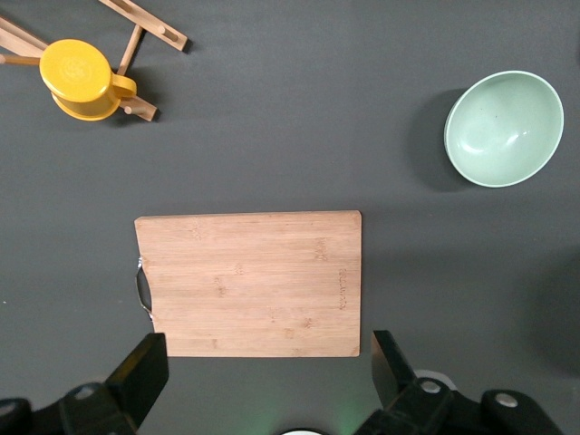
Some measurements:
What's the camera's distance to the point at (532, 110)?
Relative to the camera, the point at (532, 110) sits at a depth of 433 millimeters.

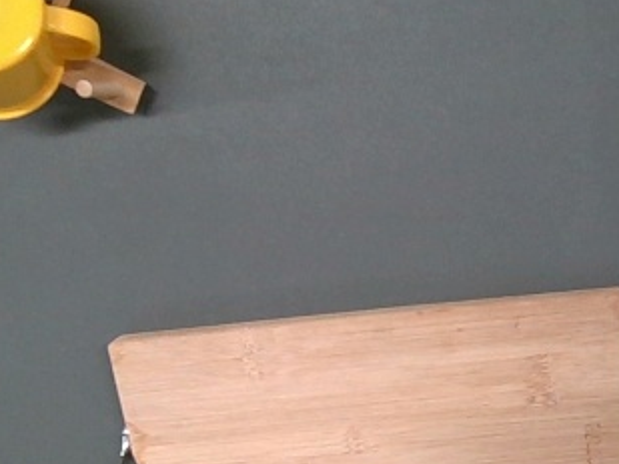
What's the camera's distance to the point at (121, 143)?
Relative to the camera, the point at (121, 143) sits at a depth of 508 millimeters.

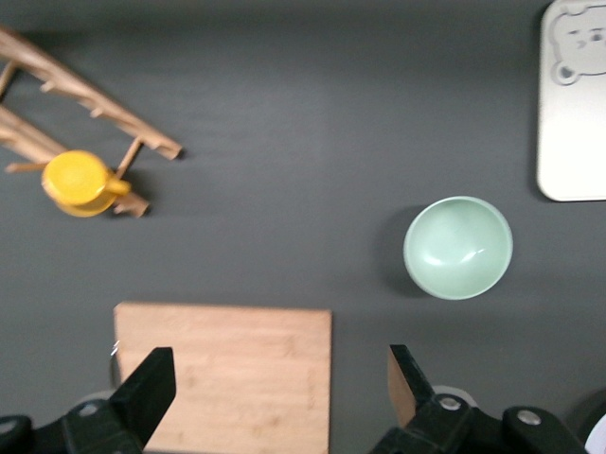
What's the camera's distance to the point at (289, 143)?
Relative to the camera, the point at (289, 143) sits at a depth of 528 millimeters.

